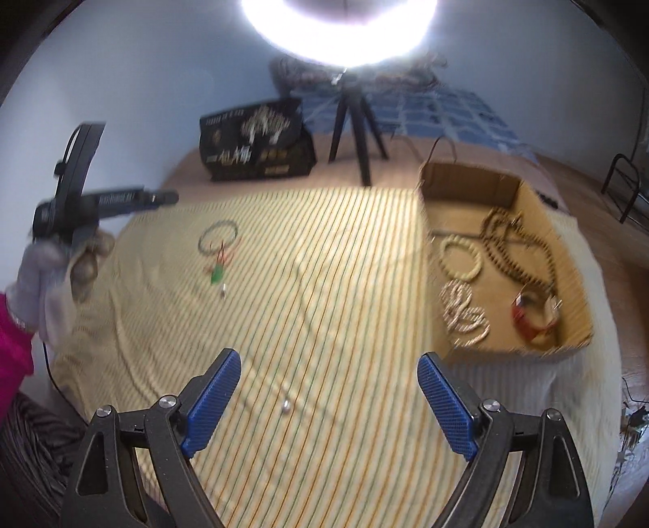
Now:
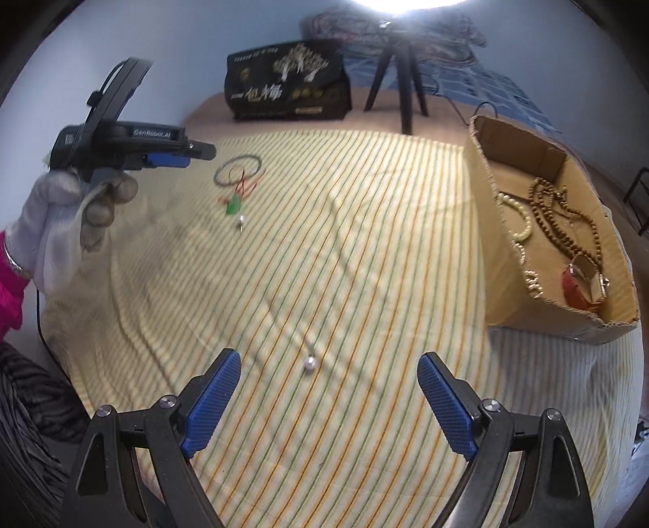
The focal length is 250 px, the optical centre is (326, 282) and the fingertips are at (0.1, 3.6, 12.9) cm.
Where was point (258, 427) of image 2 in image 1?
[251, 455]
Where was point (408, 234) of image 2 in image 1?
[361, 291]
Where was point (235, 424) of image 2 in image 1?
[233, 454]
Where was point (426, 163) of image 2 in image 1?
[381, 216]
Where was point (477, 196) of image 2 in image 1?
[426, 245]
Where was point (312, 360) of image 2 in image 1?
[287, 403]
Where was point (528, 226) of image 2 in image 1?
[478, 263]
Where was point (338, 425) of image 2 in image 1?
[310, 451]
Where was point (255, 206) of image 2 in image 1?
[235, 274]
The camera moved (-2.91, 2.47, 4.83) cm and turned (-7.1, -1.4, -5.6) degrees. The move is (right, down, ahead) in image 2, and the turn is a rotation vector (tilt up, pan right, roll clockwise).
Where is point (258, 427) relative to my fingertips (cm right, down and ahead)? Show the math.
Match in image 1: (251, 455)
Lens distortion: too large to triangulate
Estimated depth ≈ 14.9 cm
Right of the camera ≈ -4.7 cm
Down from the camera ≈ 10.2 cm
From the fingertips = (right, down, depth) - fingertips = (-4.7, 10.2, 14.9) - (0.1, 3.6, 12.9) = (-4.8, 6.6, 2.0) cm
Would the fingertips close on that exact spot? no
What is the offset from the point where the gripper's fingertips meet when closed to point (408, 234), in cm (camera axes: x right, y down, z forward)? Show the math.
Match in image 1: (361, 291)
Lens distortion: too large to triangulate
Estimated depth ≈ 21.3 cm
Right of the camera ≈ 7.3 cm
Down from the camera ≈ -4.3 cm
From the fingertips = (right, down, depth) - fingertips = (7.3, -4.3, 21.3) - (0.1, 3.6, 12.9) = (7.2, -7.9, 8.4) cm
Would the fingertips close on that exact spot? no
